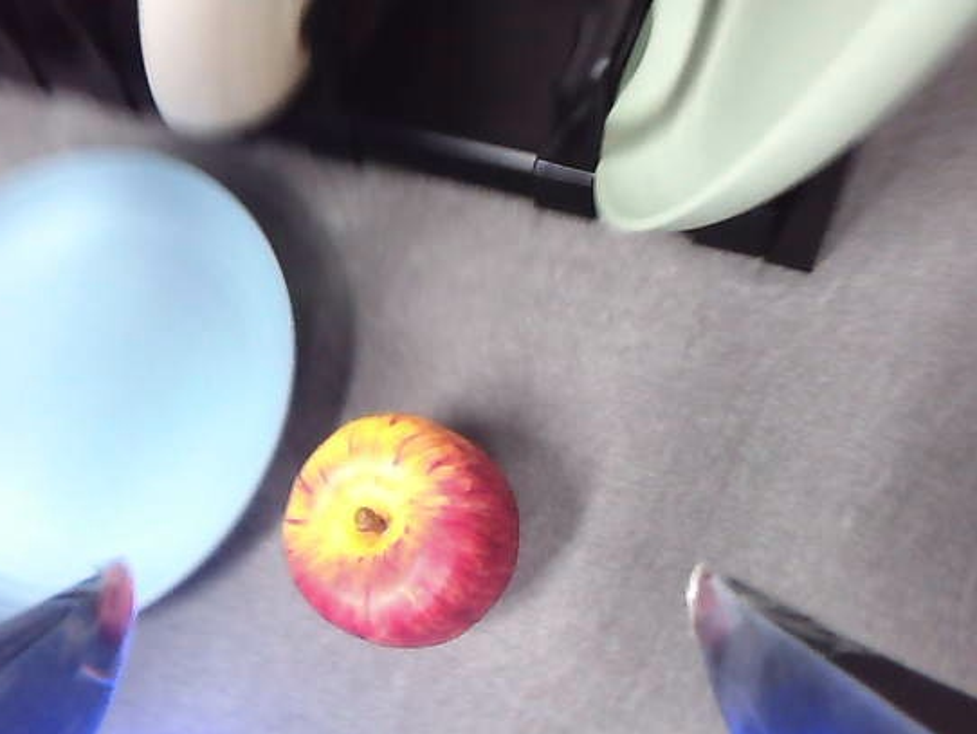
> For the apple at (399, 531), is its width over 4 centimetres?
yes
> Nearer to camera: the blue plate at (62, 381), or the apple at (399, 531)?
apple
